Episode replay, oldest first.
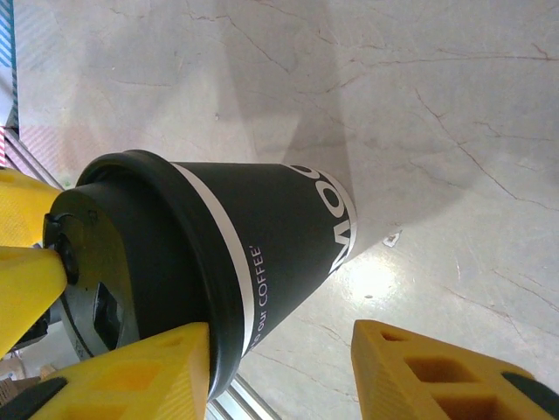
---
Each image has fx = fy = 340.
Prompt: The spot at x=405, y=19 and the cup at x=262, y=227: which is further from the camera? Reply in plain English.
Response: Of the spot at x=405, y=19 and the cup at x=262, y=227, the one farther from the camera is the spot at x=405, y=19.

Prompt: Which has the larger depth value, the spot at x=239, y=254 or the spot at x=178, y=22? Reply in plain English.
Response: Of the spot at x=239, y=254 and the spot at x=178, y=22, the more remote from the camera is the spot at x=178, y=22.

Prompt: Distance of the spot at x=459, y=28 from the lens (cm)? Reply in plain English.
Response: The camera's distance to the spot at x=459, y=28 comes out to 14 cm.

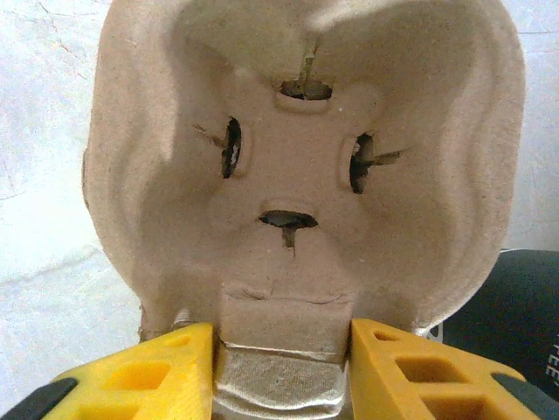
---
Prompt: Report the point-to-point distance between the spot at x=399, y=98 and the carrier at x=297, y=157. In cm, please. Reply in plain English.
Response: The direct distance between the spot at x=399, y=98 and the carrier at x=297, y=157 works out to 4 cm.

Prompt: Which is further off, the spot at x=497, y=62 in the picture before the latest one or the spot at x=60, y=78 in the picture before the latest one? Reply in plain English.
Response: In terms of distance to the camera, between the spot at x=497, y=62 in the picture before the latest one and the spot at x=60, y=78 in the picture before the latest one the larger belongs to the spot at x=60, y=78 in the picture before the latest one.

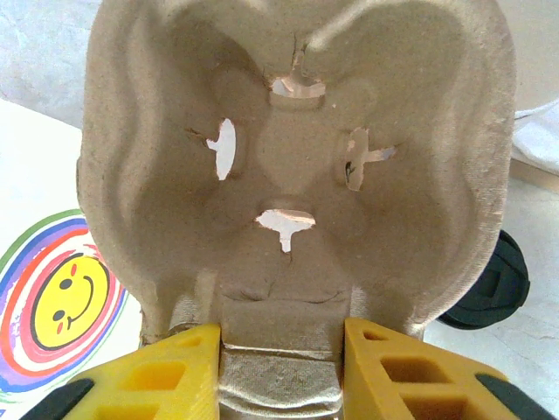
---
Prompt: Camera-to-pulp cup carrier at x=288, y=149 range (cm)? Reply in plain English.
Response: By my estimate, the pulp cup carrier at x=288, y=149 is 12 cm from the camera.

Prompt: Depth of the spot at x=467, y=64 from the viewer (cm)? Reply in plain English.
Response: The camera is separated from the spot at x=467, y=64 by 8 cm.

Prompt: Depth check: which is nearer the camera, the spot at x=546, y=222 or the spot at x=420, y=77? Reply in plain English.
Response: Looking at the spot at x=546, y=222 and the spot at x=420, y=77, the camera sits closer to the spot at x=420, y=77.

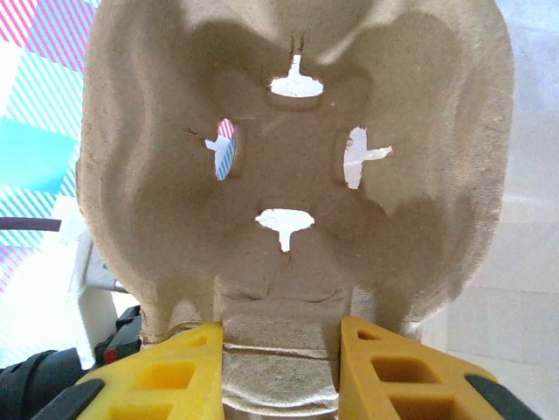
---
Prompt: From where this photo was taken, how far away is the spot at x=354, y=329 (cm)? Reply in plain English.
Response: Along the camera's viewing axis, the spot at x=354, y=329 is 8 cm out.

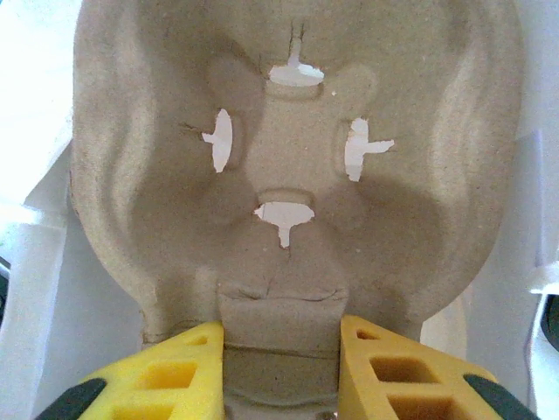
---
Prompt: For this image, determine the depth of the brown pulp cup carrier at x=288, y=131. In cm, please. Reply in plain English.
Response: The depth of the brown pulp cup carrier at x=288, y=131 is 12 cm.

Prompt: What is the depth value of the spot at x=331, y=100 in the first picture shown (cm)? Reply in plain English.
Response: Looking through the camera, the spot at x=331, y=100 in the first picture shown is about 18 cm away.

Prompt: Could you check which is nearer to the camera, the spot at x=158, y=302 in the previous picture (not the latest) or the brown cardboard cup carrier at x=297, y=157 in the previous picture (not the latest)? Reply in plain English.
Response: From the camera's viewpoint, the closer of the spot at x=158, y=302 in the previous picture (not the latest) and the brown cardboard cup carrier at x=297, y=157 in the previous picture (not the latest) is the spot at x=158, y=302 in the previous picture (not the latest).

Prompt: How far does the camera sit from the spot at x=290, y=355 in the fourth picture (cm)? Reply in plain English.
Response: From the lens, the spot at x=290, y=355 in the fourth picture is about 9 cm away.

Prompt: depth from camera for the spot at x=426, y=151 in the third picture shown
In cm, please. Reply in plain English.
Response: The distance from the camera to the spot at x=426, y=151 in the third picture shown is 9 cm.

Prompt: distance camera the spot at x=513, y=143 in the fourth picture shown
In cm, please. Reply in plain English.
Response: The distance from the camera to the spot at x=513, y=143 in the fourth picture shown is 37 cm.

